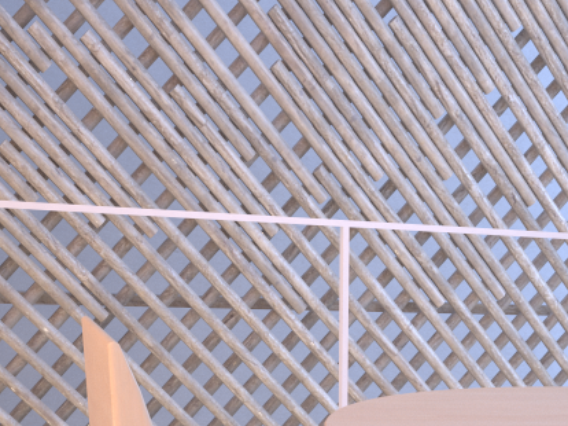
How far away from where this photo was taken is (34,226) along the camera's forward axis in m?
3.06

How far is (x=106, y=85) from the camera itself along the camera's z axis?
10.3 ft

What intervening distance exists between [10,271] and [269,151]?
717 mm

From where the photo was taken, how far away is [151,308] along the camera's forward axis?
315 centimetres

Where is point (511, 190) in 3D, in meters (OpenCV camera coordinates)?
(0.64, -0.08, 3.49)

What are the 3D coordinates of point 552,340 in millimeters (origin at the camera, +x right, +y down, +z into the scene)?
(796, 328, 3540)

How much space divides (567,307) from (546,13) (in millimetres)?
769

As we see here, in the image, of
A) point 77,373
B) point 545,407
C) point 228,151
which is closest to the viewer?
point 545,407

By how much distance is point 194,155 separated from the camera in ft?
10.5

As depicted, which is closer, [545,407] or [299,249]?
[545,407]

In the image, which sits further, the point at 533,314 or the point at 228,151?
the point at 533,314

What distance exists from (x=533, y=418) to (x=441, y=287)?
100 inches

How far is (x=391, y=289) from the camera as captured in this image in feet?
15.2

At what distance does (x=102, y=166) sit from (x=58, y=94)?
173 mm

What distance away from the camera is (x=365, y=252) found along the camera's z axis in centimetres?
341

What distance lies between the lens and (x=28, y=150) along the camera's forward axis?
3.06 metres

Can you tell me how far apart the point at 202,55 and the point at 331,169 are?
1.32 feet

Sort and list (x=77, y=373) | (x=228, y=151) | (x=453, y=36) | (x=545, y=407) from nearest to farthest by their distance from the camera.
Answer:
(x=545, y=407) → (x=228, y=151) → (x=453, y=36) → (x=77, y=373)

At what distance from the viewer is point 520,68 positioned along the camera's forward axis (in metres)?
3.50

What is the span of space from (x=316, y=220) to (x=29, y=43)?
1649 millimetres

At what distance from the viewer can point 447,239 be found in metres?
3.42

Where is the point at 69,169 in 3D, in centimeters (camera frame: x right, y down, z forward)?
(-50, -8, 309)
